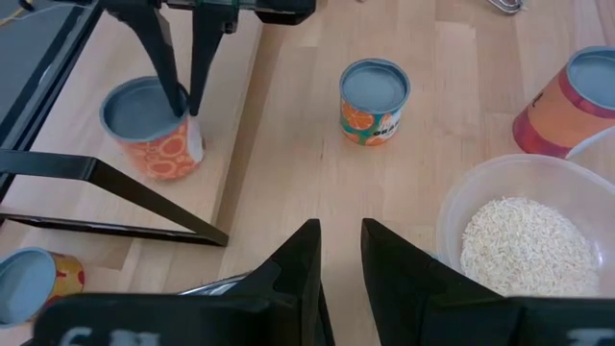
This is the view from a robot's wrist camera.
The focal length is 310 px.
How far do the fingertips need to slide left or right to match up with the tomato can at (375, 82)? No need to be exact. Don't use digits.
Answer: five centimetres to the right
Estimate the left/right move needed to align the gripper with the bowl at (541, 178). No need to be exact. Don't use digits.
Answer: nineteen centimetres to the right
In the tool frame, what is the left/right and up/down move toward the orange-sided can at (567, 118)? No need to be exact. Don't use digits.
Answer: twenty centimetres to the right, one centimetre up
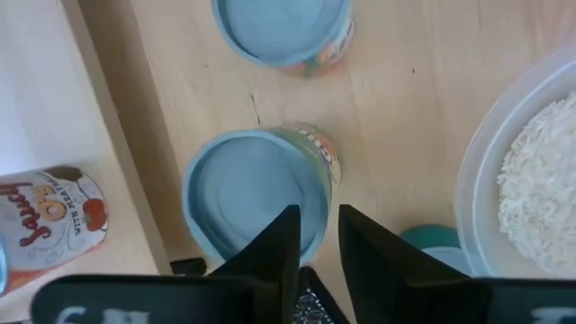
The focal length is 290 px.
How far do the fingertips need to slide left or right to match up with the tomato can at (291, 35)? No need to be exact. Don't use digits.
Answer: one centimetre to the left
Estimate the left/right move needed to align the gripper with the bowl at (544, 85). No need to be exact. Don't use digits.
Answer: ten centimetres to the right
